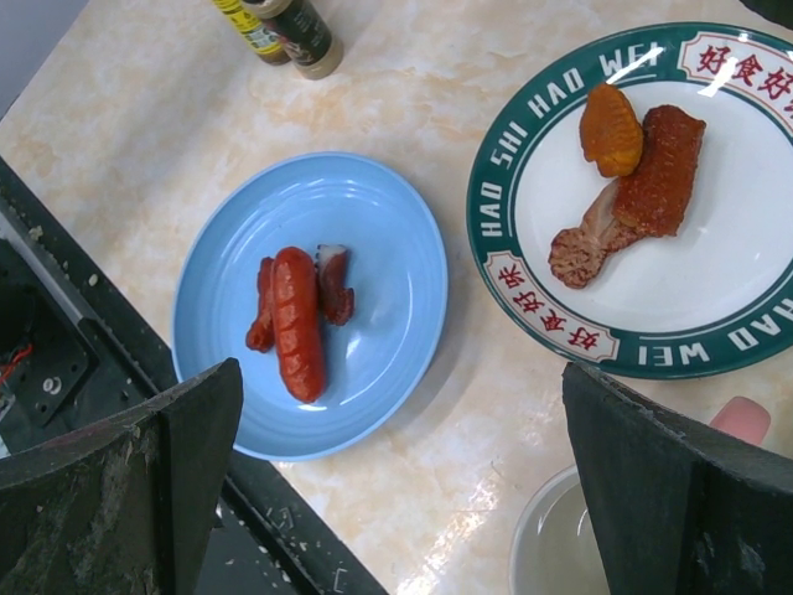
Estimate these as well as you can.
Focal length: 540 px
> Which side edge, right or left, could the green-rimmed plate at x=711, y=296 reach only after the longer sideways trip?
left
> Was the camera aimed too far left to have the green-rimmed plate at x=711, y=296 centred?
yes
